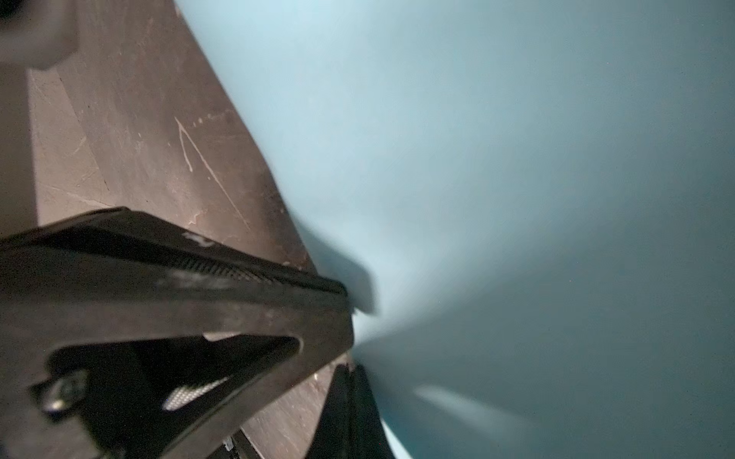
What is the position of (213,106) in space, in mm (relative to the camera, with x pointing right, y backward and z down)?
(-52, -97, -44)

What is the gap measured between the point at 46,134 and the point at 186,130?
0.45 meters

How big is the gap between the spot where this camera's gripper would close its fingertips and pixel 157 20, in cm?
15.1

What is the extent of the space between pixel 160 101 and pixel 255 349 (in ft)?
0.41

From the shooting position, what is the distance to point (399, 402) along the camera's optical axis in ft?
0.29

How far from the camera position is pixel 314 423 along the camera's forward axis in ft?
0.48

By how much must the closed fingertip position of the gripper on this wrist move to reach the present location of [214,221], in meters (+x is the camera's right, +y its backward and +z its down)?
(-0.073, -0.044, -0.055)

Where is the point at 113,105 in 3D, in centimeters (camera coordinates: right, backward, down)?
(-17.8, -19.2, -8.7)

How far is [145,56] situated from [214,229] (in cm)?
8.3

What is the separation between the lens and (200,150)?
0.12 meters

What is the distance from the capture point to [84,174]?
16.04 inches

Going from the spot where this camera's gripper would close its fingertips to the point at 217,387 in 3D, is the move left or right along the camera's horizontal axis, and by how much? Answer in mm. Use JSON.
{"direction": "left", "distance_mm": 37}

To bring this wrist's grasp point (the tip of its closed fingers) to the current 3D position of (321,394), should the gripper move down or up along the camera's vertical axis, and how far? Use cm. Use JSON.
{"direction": "down", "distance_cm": 2.4}

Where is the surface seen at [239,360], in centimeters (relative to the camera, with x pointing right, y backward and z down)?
(-3.5, -8.1, 3.8)

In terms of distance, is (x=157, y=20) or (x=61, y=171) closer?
(x=157, y=20)

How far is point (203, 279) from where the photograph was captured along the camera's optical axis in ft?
0.20

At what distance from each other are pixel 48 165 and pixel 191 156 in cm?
45.0

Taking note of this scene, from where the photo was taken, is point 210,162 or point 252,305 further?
point 210,162

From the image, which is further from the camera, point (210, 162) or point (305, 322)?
point (210, 162)

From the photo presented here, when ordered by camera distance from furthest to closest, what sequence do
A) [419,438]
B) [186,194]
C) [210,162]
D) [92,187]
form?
[92,187]
[186,194]
[210,162]
[419,438]

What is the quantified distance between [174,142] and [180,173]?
0.68 inches

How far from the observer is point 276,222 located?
97 mm

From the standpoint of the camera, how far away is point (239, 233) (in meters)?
0.12

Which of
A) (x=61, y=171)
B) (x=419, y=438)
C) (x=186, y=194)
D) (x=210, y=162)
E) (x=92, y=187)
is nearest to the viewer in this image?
(x=419, y=438)

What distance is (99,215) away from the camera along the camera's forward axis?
0.08 m

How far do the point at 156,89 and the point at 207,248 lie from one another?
10.1 cm

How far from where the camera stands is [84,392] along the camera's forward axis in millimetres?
59
